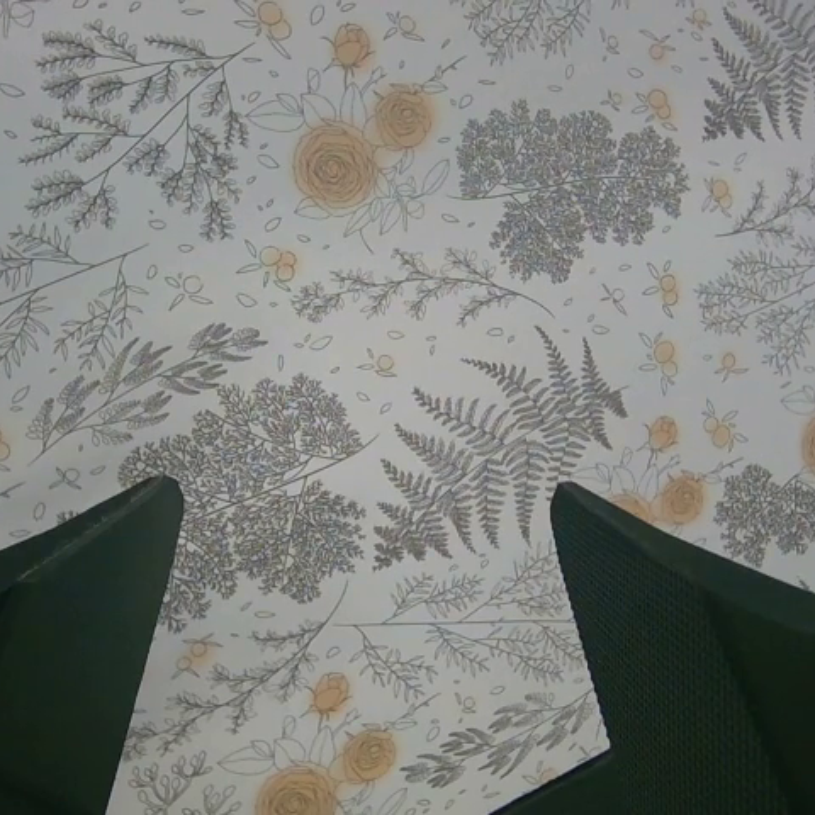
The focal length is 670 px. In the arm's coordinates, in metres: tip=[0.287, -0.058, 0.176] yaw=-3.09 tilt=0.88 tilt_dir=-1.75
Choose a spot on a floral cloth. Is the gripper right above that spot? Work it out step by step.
Floral cloth: at (381, 255)
Going straight down, the gripper lands at: (268, 441)
Error right in the image ≈ 0.053 m
Error up in the image ≈ 0.087 m
Image right, in the arm's axes = (cos(yaw), sin(yaw)) = (cos(-3.09), sin(-3.09)) = (-0.999, -0.052)
Image up, in the arm's axes = (-sin(yaw), cos(yaw)) = (0.052, -0.999)
Move = error right × image right + error up × image up = 0.053 × (-0.999, -0.052) + 0.087 × (0.052, -0.999) = (-0.048, -0.090) m
Target = tip + move = (0.287, -0.058) + (-0.048, -0.090) = (0.239, -0.148) m
Length of the move = √((-0.048)² + (-0.090)²) = 0.102 m
Lined up (within 0.02 m)? 0.102 ≥ 0.02, so no
